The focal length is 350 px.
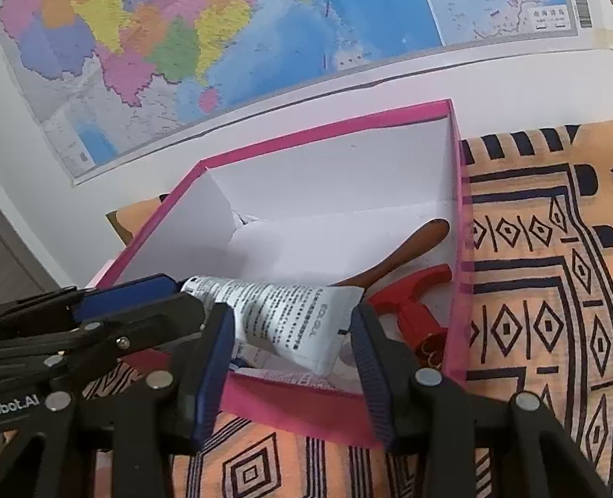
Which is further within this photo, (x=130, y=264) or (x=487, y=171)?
(x=130, y=264)

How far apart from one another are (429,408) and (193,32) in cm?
40.8

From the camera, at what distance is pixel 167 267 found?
350 mm

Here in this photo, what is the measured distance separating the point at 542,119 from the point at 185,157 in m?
0.454

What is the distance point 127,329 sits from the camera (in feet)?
0.386

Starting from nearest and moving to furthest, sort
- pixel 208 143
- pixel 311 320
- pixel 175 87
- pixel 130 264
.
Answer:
pixel 311 320 < pixel 130 264 < pixel 175 87 < pixel 208 143

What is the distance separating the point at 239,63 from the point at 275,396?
1.091ft

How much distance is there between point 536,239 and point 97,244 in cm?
96.8

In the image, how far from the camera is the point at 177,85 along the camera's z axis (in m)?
0.383

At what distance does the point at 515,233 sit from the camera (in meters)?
0.267

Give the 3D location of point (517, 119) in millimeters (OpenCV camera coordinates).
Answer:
(201, -118, 267)

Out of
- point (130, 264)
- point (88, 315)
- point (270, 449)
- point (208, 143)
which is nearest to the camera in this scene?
point (88, 315)

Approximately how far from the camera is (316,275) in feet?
1.076

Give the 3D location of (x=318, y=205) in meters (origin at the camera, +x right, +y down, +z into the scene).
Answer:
(0.014, -0.049, 0.383)

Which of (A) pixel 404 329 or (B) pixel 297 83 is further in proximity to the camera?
(B) pixel 297 83

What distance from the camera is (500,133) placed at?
283 mm

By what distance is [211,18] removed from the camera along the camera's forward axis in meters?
0.304

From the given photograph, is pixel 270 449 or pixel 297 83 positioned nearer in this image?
pixel 270 449

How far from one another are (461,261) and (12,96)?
0.933m

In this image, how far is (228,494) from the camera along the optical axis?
0.197m

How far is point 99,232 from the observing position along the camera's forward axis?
0.775 m

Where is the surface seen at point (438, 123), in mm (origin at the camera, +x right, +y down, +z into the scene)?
(112, -104, 265)

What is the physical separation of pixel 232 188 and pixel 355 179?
6.10 inches
